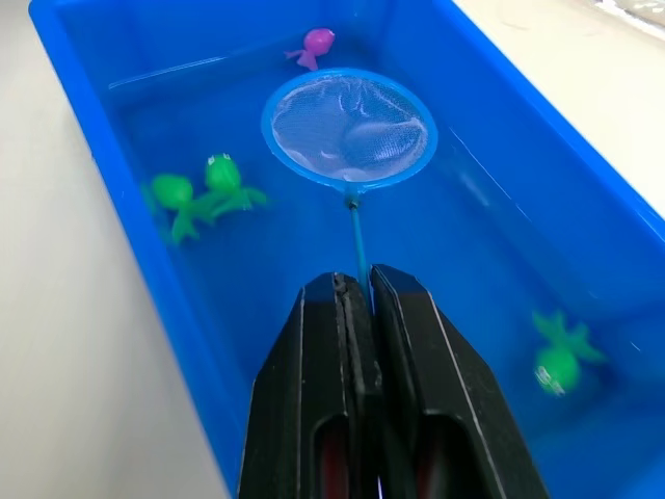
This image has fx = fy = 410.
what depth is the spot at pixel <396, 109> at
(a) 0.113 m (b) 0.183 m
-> b
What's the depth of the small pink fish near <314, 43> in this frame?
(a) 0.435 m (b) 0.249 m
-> b
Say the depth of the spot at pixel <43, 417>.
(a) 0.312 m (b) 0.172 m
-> b
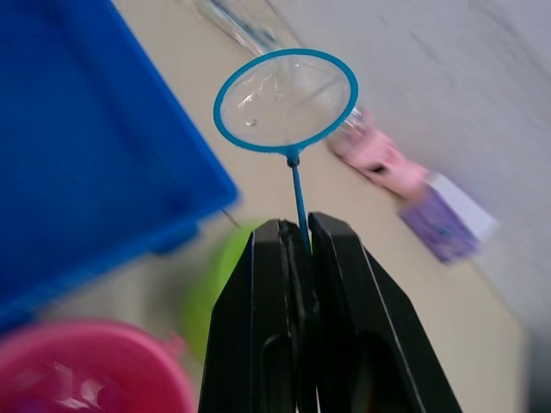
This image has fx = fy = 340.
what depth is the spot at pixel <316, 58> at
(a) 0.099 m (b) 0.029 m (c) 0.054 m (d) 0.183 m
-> d
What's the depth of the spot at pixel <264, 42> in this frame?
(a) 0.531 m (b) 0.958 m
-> a
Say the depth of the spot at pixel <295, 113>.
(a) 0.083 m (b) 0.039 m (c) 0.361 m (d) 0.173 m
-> d
